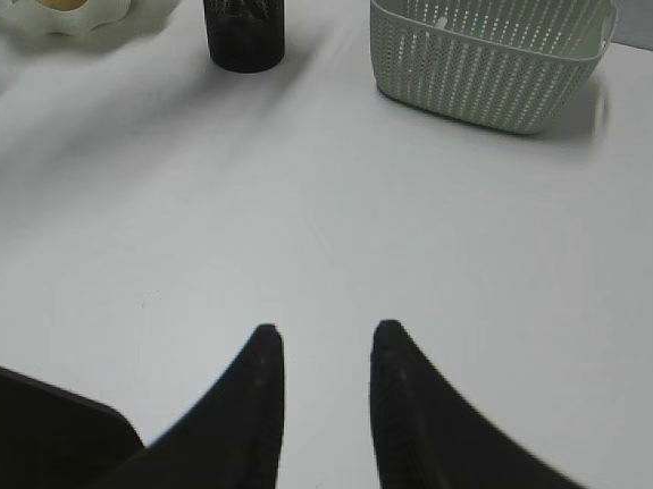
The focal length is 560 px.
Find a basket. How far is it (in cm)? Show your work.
Location: (501, 65)
Opposite edges: (373, 66), (595, 66)
Apparent size = 595 - 373 = 222 px
Actual size ≈ 19.1 cm
Depth = focal length × actual size / apparent size = 560 × 19.1 / 222 = 48.2 cm
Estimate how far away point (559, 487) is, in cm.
6.6
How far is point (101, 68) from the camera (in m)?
0.532
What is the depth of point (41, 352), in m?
0.357
